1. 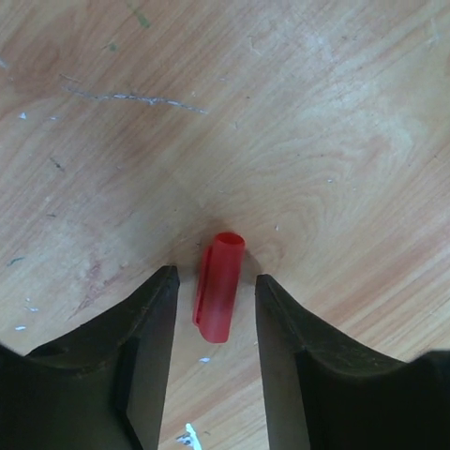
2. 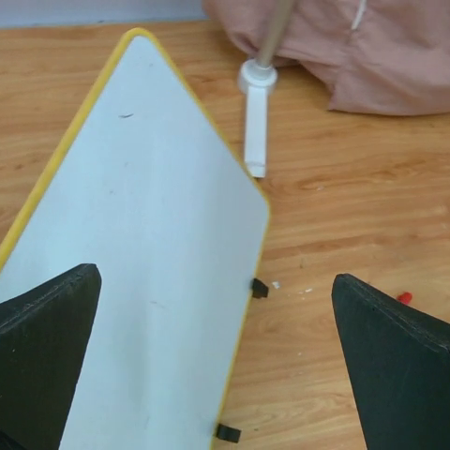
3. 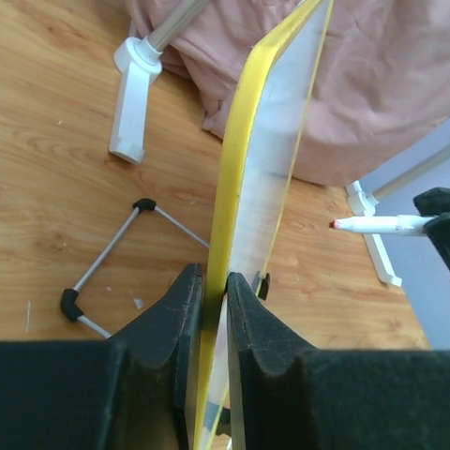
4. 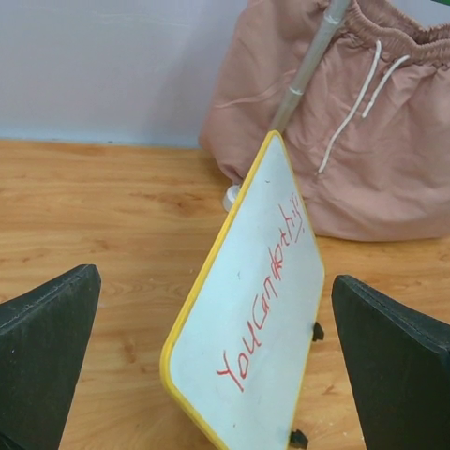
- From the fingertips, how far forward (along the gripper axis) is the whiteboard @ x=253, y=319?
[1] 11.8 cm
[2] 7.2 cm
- [1] 11.8 cm
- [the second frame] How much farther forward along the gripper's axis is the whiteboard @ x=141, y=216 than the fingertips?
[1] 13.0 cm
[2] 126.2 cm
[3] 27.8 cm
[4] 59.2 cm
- [1] 13.0 cm
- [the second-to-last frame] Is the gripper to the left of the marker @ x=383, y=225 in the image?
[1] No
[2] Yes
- [2] Yes
